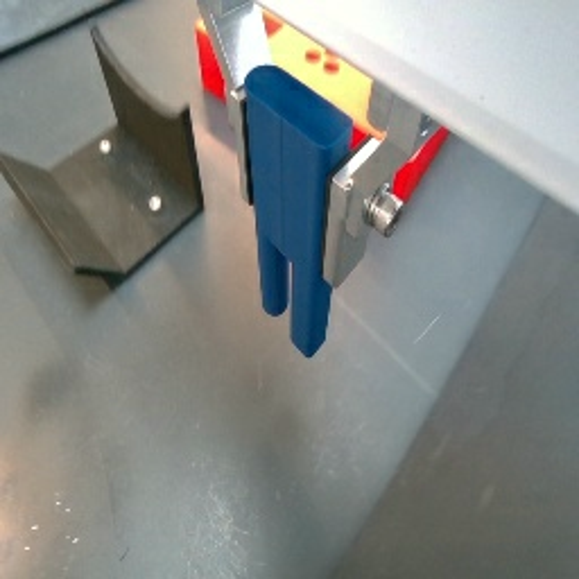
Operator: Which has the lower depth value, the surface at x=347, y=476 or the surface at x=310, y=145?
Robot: The surface at x=310, y=145.
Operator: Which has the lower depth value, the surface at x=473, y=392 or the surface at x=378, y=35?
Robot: The surface at x=378, y=35.
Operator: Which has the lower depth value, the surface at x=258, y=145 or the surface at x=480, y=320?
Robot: The surface at x=258, y=145.
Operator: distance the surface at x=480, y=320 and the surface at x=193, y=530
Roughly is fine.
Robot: Approximately 223 mm.
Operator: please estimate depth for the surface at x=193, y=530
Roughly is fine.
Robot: Approximately 195 mm.
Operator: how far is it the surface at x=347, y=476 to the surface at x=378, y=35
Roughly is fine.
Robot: Approximately 184 mm.
